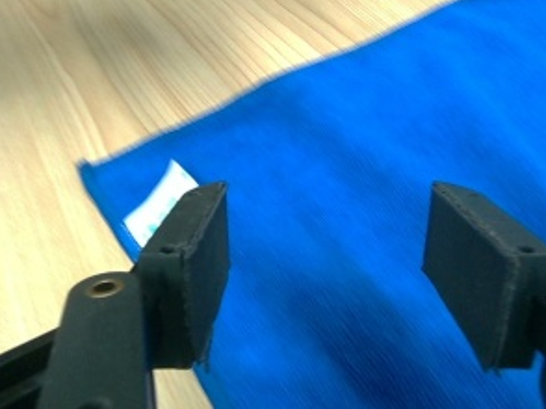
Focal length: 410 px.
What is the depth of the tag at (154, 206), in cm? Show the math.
Actual size ≈ 3.5 cm
Opposite edges: (130, 235), (185, 172)
Apparent size = √((185 − 130)² + (235 − 172)²) = 84 px
Depth = focal length × actual size / apparent size = 410 × 3.5 / 84 = 17.1 cm
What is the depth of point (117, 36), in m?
0.242
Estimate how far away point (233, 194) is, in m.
0.172
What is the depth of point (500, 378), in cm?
12.8
